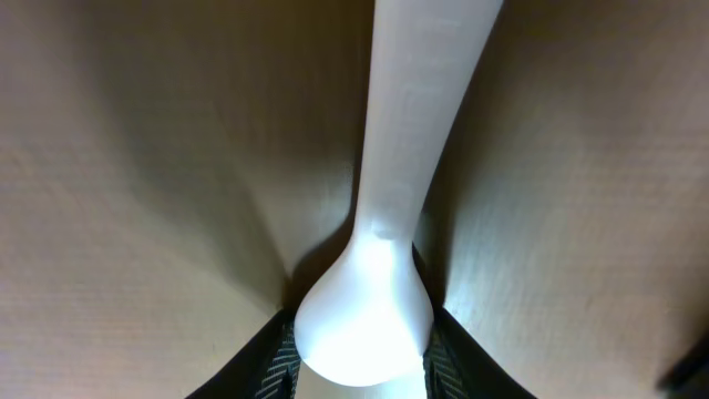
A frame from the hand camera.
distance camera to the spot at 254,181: 2.7 in
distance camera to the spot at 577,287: 3.5 in
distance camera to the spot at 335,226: 3.0 in
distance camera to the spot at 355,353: 3.3 in
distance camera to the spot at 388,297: 3.0 in
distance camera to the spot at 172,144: 2.5 in
